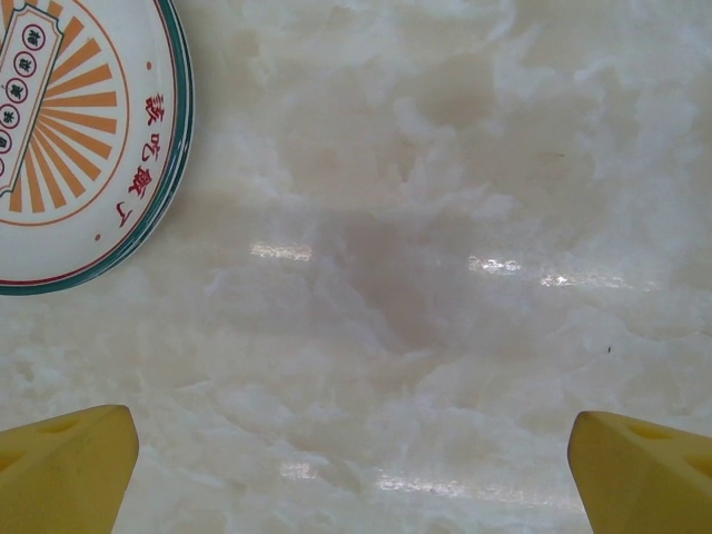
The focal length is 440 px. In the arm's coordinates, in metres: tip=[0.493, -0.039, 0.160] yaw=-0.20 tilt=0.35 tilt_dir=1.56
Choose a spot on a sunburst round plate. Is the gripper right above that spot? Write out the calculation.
Sunburst round plate: at (97, 75)
Where the gripper would land: (369, 304)
Error right in the image ≈ -0.138 m
Error up in the image ≈ 0.117 m
Image right, in the arm's axes = (cos(yaw), sin(yaw)) = (cos(-0.20), sin(-0.20)) = (0.980, -0.199)
Image up, in the arm's axes = (-sin(yaw), cos(yaw)) = (0.199, 0.980)
Move = error right × image right + error up × image up = -0.138 × (0.980, -0.199) + 0.117 × (0.199, 0.980) = (-0.112, 0.142) m
New position = tip + move = (0.493, -0.039) + (-0.112, 0.142) = (0.381, 0.103) m
Distance to move = √((-0.112)² + 0.142²) = 0.181 m
Lined up (within 0.02 m)? 0.181 ≥ 0.02, so no
